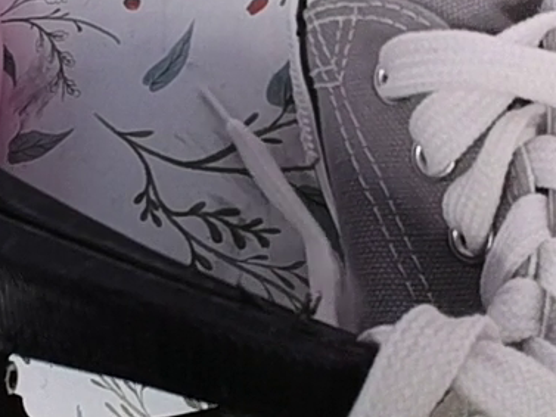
<question>Let me know the depth of pixel 139,291. I need it in cm.</question>
<answer>Depth: 5.1cm.</answer>
<question>What's the range from the camera to pixel 148,43? I need it in cm.</question>
<answer>Close to 16.2cm.</answer>
<question>Give me the range from the camera to pixel 516,46. I need it in cm.</question>
<answer>About 7.1cm from the camera.</answer>
<question>What depth would a depth sensor at the camera report for pixel 233,249? I need it in cm.</question>
<answer>14.2cm from the camera.</answer>
<question>Need depth of pixel 90,58 from the camera. I need it in cm.</question>
<answer>Its depth is about 16.8cm.</answer>
<question>Looking at this photo, what's the depth of pixel 233,117? I need it in cm.</question>
<answer>It's about 14.9cm away.</answer>
<question>Guess how far pixel 154,358 is from the lens. I need it in cm.</question>
<answer>It's 5.0cm away.</answer>
